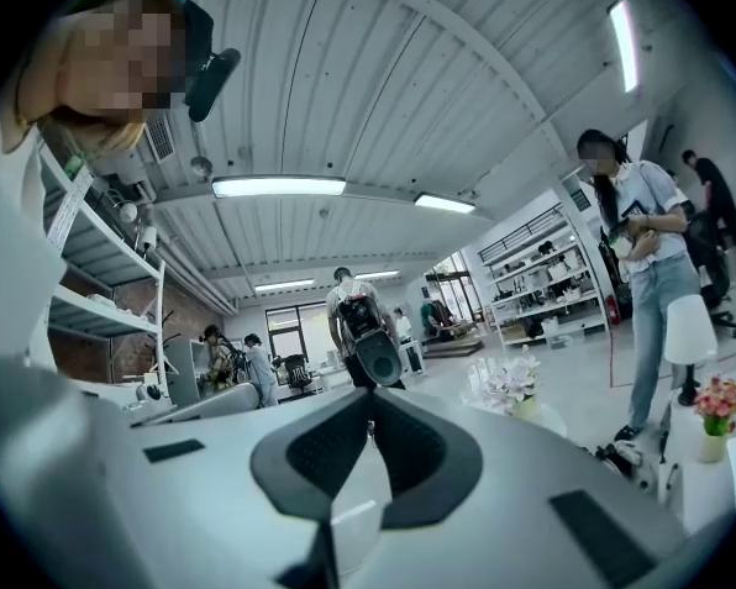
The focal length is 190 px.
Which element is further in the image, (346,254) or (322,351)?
(322,351)

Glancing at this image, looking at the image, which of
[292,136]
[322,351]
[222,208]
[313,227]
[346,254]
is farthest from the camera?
[322,351]

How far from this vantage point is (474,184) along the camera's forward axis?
2.471 meters

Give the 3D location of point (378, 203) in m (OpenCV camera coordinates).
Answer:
(0.158, -1.379, 2.646)

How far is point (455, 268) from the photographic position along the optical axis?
20.015 ft

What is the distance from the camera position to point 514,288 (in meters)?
3.266

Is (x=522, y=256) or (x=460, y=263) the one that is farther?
(x=460, y=263)

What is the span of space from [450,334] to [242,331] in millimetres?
6066

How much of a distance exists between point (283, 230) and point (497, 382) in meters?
3.028

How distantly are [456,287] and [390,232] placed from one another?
3.663 meters

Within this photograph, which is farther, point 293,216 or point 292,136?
point 293,216

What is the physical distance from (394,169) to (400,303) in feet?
12.616

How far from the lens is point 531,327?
9.412 feet

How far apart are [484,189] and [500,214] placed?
3.536 feet

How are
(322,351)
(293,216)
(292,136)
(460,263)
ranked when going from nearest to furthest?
(292,136) < (293,216) < (322,351) < (460,263)

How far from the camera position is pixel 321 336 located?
16.664ft

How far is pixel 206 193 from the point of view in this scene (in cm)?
144.8

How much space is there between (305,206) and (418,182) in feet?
5.298

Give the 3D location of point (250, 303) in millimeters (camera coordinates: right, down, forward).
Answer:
(-3223, 232, 4603)

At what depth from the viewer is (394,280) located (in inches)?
217.34

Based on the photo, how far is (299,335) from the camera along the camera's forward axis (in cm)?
494.6

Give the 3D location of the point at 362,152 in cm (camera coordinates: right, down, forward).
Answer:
(-6.1, -156.2, 176.4)

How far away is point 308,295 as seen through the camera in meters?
5.171
